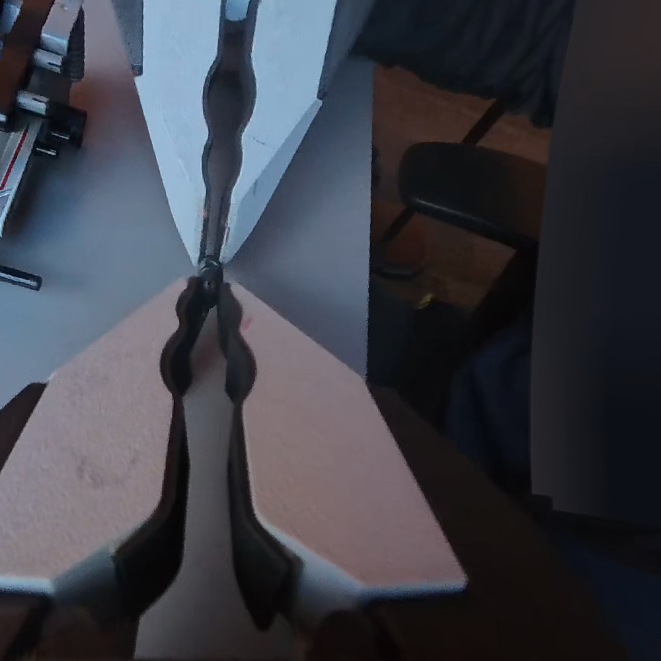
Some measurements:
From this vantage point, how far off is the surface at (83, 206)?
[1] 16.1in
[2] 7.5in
2
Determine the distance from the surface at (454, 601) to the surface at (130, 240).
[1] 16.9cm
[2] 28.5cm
1
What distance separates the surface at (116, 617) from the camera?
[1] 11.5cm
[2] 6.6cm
2
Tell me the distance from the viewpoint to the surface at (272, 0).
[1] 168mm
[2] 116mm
1
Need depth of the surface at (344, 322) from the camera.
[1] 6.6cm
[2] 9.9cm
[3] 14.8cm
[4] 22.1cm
4
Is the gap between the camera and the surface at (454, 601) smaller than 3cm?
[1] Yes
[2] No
2
